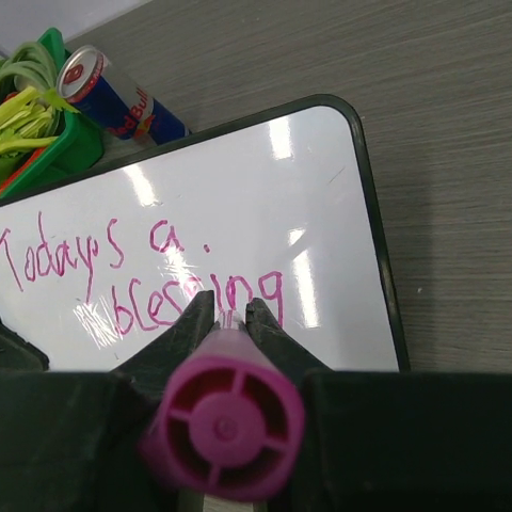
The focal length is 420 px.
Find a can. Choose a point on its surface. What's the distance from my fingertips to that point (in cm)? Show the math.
Where the fingertips would meet: at (229, 306), depth ~ 14.9 cm
Can: at (125, 109), depth ~ 36.8 cm
Forward = object depth - fingertip depth = 36.8 - 14.9 = 21.9 cm
Right of the fingertips ~ -9.6 cm
Down from the fingertips ~ -14.7 cm
Distance = sqrt(forward**2 + right**2 + down**2) = sqrt(21.9**2 + (-9.6)**2 + (-14.7)**2) = 28.1 cm
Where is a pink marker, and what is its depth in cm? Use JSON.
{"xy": [253, 431], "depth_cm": 4.4}
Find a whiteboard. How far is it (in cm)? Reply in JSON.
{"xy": [249, 212], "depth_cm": 23.2}
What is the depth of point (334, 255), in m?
0.221
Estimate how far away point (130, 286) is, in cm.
27.3
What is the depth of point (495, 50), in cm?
30.0
